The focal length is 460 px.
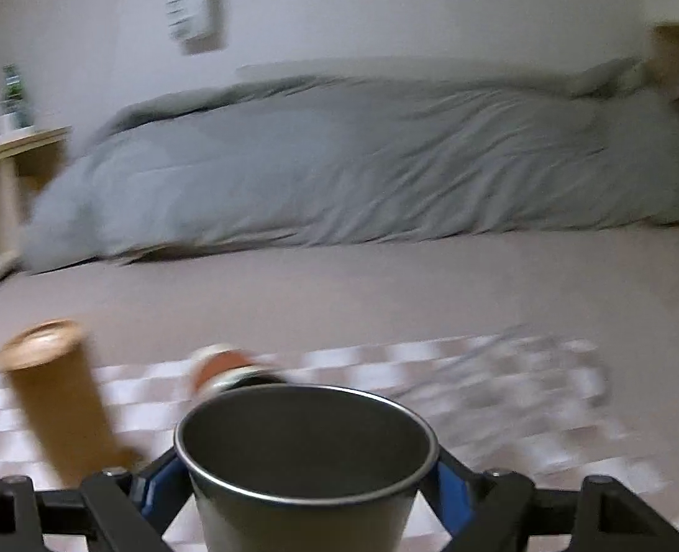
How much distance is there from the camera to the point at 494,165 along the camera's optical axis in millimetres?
1028

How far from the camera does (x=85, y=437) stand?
26.8 cm

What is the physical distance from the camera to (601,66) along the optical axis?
1.234 metres

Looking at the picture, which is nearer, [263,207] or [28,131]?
[263,207]

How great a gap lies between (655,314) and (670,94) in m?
1.050

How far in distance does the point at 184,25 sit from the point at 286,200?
0.619 metres

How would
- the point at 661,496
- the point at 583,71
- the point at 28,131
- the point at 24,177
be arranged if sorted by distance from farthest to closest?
the point at 583,71, the point at 24,177, the point at 28,131, the point at 661,496

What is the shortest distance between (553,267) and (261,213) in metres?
0.594

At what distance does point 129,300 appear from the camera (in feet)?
2.557

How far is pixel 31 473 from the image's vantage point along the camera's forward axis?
0.966 ft

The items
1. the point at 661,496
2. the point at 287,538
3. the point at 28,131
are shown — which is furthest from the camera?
the point at 28,131

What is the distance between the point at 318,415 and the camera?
5.77 inches

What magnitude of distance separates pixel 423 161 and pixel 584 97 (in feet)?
2.257

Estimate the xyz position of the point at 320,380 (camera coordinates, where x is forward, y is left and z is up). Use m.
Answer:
(0.407, 0.017, -0.093)

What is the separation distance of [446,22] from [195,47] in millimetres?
733

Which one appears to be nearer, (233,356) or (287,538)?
(287,538)

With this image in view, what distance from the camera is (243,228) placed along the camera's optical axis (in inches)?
37.71

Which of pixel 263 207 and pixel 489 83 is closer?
pixel 263 207

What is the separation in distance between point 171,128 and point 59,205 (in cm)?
33.5

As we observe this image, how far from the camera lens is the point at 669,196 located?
98.0 cm

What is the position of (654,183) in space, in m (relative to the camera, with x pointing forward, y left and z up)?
(0.990, -0.818, 0.268)

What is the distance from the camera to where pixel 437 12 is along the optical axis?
1.206 metres

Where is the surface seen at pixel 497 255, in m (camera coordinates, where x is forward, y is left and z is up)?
(0.878, -0.310, 0.046)
